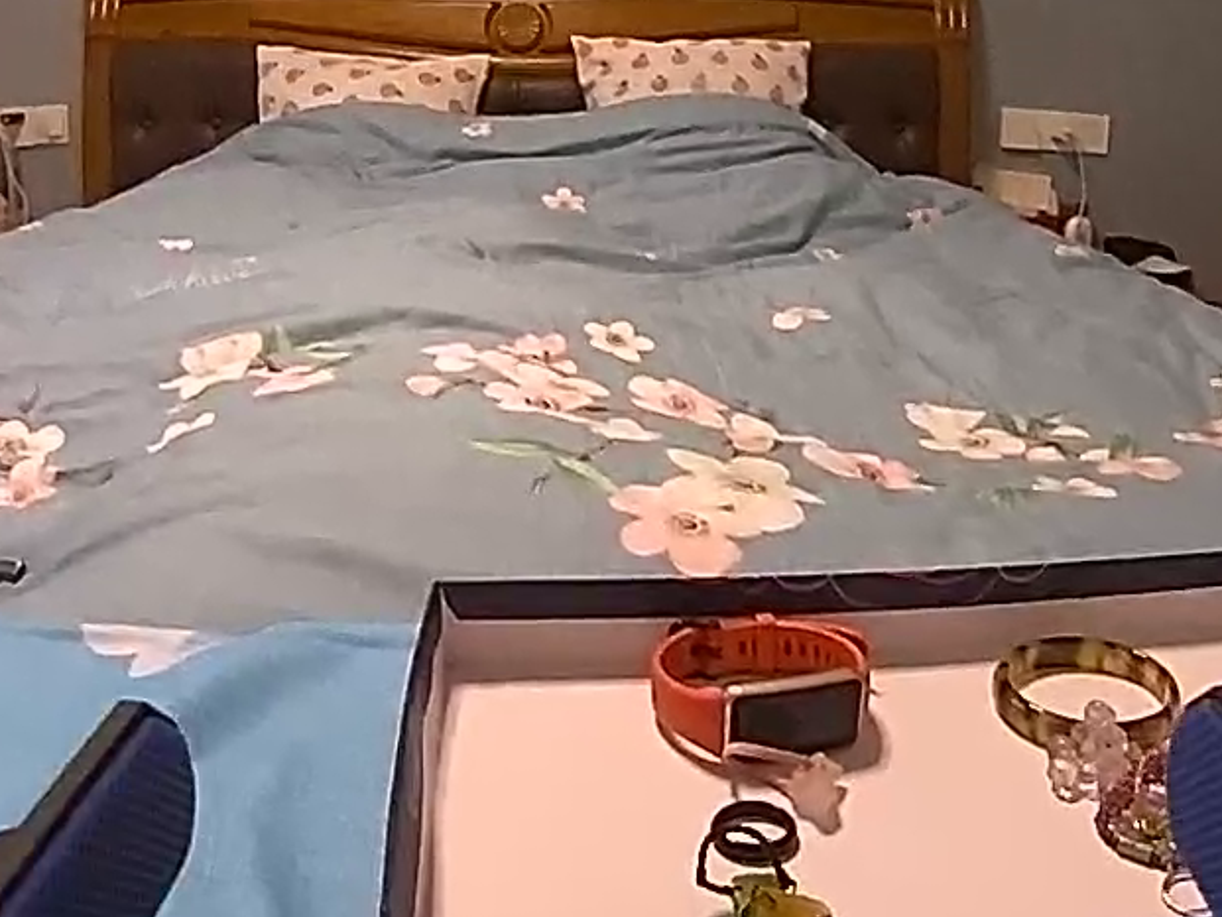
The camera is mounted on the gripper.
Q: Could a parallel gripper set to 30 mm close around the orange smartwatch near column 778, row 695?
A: nope
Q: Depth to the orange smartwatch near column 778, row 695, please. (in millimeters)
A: About 330 mm from the camera.
